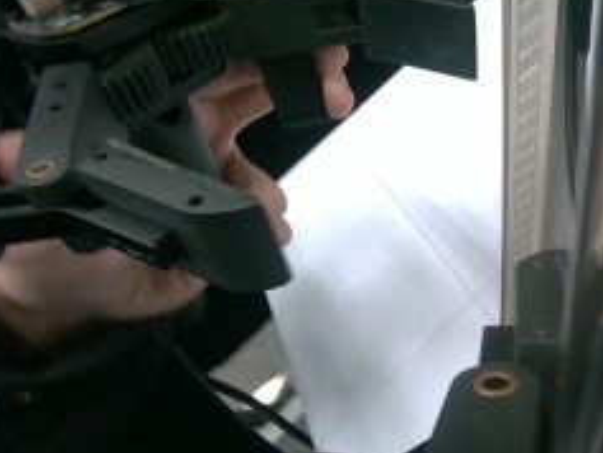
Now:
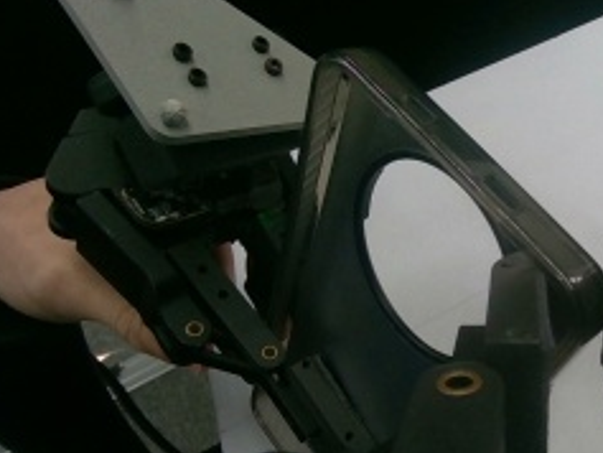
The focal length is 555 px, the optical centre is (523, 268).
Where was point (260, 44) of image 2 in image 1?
out of view
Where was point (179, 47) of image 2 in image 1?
out of view
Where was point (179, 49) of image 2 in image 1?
out of view
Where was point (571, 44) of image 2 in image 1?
out of view
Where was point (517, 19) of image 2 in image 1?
out of view
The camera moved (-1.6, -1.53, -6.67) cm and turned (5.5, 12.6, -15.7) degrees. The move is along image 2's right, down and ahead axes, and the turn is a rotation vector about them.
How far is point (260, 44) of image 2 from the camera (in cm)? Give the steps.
In image 1: out of view, so can't triangulate
Depth by eye ≈ 15.0 cm
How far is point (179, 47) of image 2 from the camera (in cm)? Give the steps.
In image 1: out of view, so can't triangulate
Depth by eye ≈ 13.4 cm
